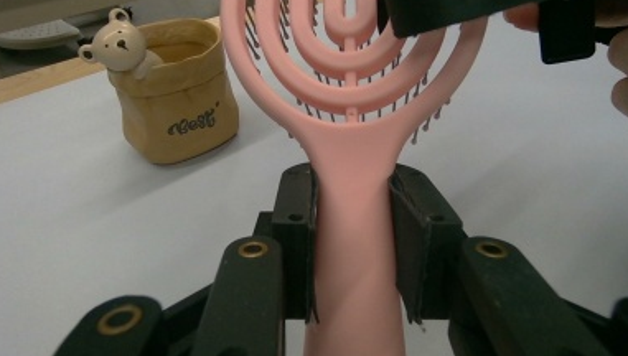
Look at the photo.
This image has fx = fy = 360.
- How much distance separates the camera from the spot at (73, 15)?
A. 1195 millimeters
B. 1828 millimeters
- A. 1195 millimeters
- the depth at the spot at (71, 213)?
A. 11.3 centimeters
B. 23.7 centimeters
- B. 23.7 centimeters
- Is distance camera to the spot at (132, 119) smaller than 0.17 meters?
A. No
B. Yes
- A. No
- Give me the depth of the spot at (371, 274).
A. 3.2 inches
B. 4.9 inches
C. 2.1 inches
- A. 3.2 inches
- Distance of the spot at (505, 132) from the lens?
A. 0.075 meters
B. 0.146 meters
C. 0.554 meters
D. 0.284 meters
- D. 0.284 meters
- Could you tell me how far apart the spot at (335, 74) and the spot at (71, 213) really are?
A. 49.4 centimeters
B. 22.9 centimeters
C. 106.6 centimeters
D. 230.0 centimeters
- B. 22.9 centimeters
